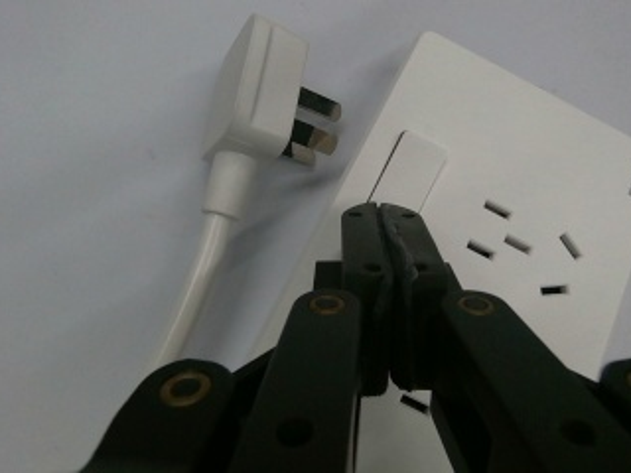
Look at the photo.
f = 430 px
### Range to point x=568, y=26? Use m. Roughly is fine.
0.15 m.

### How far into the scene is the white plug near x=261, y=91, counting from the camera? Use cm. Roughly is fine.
I'd say 11 cm.

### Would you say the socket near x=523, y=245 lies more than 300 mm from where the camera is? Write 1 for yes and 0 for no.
0

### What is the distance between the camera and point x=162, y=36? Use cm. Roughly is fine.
15 cm, roughly.

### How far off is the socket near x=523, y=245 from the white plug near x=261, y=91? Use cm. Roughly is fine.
roughly 8 cm

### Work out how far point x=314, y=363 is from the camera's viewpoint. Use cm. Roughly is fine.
6 cm from the camera.

